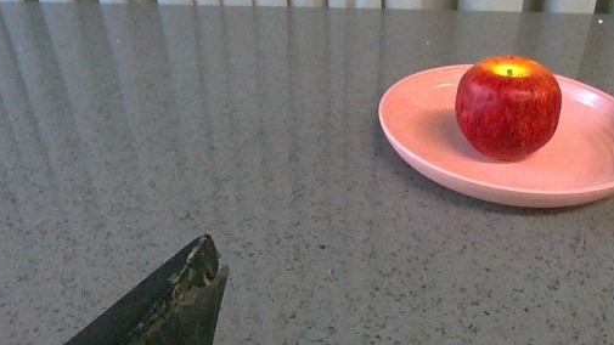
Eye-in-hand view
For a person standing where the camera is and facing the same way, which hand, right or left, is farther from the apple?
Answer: left
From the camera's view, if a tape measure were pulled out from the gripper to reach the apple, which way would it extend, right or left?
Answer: right
